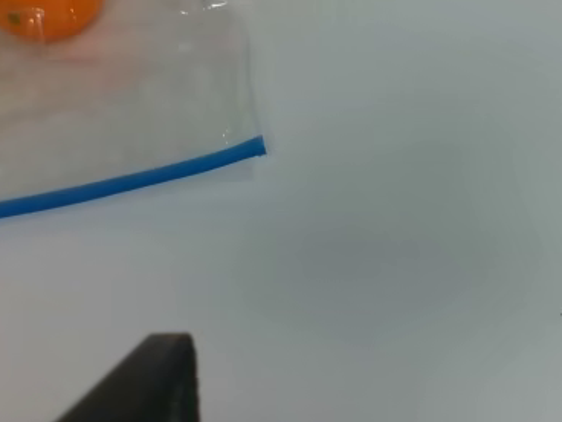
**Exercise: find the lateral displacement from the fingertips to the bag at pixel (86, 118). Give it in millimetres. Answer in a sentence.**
In the left-right direction, the bag at pixel (86, 118) is displaced from the claw by 145 mm to the left.

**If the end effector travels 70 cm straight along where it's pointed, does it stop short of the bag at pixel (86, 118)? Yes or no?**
no

